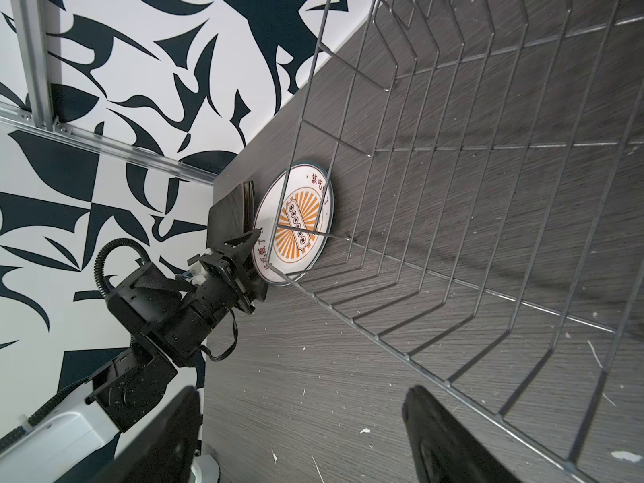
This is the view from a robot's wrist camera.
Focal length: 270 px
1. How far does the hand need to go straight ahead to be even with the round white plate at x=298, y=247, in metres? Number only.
0.344
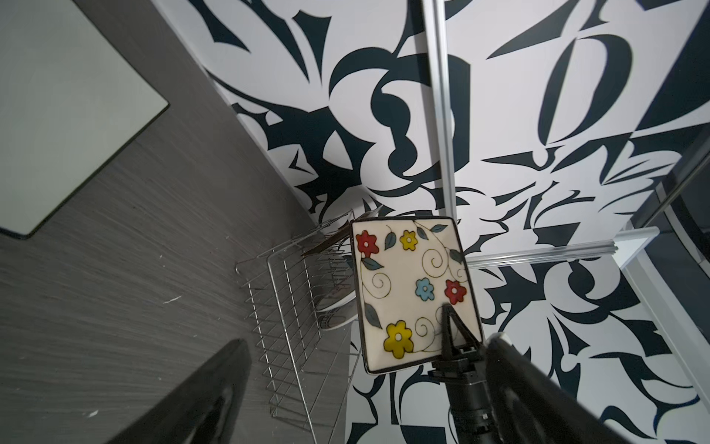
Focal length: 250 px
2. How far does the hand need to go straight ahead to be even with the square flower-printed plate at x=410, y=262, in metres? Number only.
0.280
